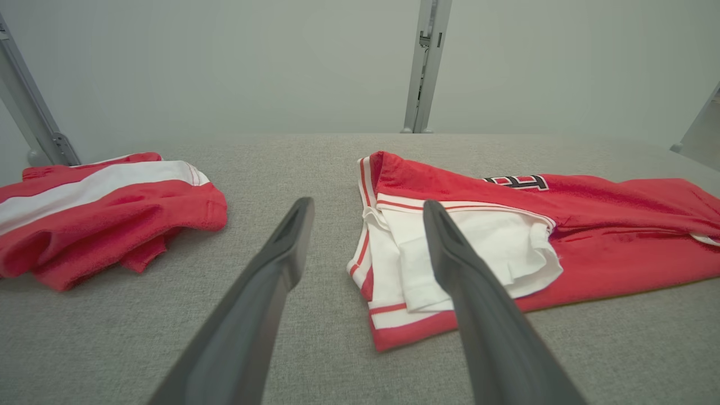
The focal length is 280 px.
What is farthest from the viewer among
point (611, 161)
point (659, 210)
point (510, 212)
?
point (611, 161)

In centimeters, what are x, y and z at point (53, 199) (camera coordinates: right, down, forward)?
(-25.3, 0.5, 21.4)

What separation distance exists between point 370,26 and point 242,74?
0.35m

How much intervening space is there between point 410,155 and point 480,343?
1.123ft

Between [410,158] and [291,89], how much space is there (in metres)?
0.50

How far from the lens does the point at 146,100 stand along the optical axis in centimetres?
70.7

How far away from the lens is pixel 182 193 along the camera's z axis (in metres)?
0.25

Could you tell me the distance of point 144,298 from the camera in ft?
0.64

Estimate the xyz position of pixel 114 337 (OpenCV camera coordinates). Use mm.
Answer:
(-161, 94, 172)

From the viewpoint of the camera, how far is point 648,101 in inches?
33.75

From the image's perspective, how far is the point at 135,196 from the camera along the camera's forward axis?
0.23m

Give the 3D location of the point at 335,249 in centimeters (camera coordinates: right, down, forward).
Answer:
(-2.1, 4.8, 23.7)

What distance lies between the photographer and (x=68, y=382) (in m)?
0.15

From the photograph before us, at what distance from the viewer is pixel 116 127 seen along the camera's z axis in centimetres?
73.6

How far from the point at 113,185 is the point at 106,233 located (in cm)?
6.6

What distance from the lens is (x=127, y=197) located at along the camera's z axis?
0.735 feet

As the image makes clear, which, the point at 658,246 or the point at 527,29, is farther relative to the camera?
the point at 527,29

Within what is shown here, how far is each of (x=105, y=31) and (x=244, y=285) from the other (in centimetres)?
88.5

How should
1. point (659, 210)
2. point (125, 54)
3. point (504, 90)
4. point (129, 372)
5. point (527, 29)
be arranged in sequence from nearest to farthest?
point (129, 372) < point (659, 210) < point (125, 54) < point (527, 29) < point (504, 90)

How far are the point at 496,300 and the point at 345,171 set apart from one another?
28.4cm

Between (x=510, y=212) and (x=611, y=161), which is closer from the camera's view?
(x=510, y=212)

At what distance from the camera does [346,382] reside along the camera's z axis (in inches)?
6.41

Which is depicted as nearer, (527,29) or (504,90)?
(527,29)
